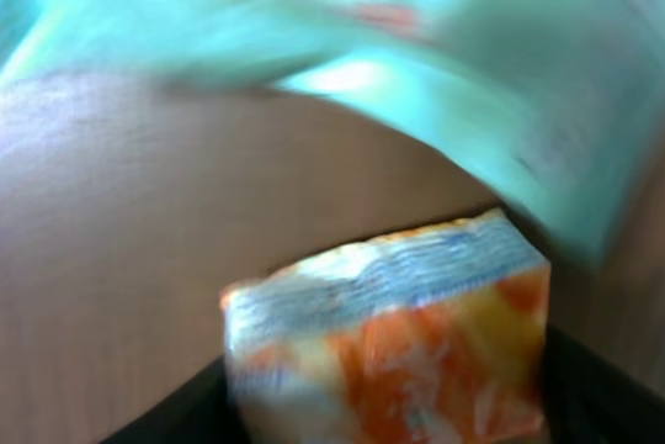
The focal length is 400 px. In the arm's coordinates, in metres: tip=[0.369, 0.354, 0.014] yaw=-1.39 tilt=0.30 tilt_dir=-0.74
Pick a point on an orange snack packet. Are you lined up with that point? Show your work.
Orange snack packet: at (386, 337)
Where the gripper would land: (388, 367)
Offset right in the image ≈ -0.004 m
Offset up in the image ≈ 0.016 m
Image right, in the arm's axes = (cos(yaw), sin(yaw)) = (cos(-1.39), sin(-1.39)) = (0.180, -0.984)
Image up, in the arm's axes = (-sin(yaw), cos(yaw)) = (0.984, 0.180)
Move = offset right × image right + offset up × image up = -0.004 × (0.180, -0.984) + 0.016 × (0.984, 0.180) = (0.015, 0.007) m
Target = tip + move = (0.369, 0.354) + (0.015, 0.007) = (0.384, 0.361) m
Length of the move = √(0.015² + 0.007²) = 0.017 m
Lined up (within 0.02 m)? 0.017 < 0.02, so yes
